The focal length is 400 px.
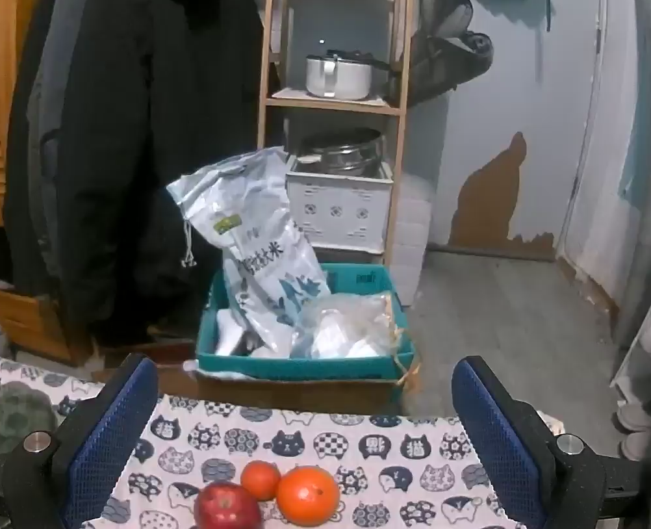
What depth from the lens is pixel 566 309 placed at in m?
1.423

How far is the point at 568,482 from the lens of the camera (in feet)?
0.208

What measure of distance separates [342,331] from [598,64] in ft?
5.457

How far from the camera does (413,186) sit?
1.158 m

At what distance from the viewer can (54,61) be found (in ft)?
1.746

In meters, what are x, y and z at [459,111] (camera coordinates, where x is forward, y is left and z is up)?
(1.484, -0.551, 0.616)

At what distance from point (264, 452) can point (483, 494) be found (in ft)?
0.882

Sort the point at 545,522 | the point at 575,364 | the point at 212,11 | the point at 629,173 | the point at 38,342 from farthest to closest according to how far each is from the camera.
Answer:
1. the point at 629,173
2. the point at 575,364
3. the point at 38,342
4. the point at 212,11
5. the point at 545,522

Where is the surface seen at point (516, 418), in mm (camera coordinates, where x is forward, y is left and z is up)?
(84, -46, -37)

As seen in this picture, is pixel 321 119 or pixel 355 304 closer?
pixel 355 304

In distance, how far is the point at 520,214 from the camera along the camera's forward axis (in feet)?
5.528

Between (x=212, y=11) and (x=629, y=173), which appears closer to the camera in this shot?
(x=212, y=11)

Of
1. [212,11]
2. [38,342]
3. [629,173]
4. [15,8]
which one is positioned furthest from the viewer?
[629,173]

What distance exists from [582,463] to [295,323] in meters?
0.627

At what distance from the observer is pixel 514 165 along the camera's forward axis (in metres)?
1.578

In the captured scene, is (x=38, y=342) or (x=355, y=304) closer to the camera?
(x=355, y=304)

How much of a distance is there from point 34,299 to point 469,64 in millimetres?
1183

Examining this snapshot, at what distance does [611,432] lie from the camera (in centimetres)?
86.8

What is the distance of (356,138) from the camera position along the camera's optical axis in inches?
36.58

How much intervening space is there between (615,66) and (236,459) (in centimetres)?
188.4

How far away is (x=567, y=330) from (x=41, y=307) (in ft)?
5.616

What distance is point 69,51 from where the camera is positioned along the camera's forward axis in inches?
21.09

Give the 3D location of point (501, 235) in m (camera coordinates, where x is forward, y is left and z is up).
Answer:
(1.742, -0.820, 0.130)
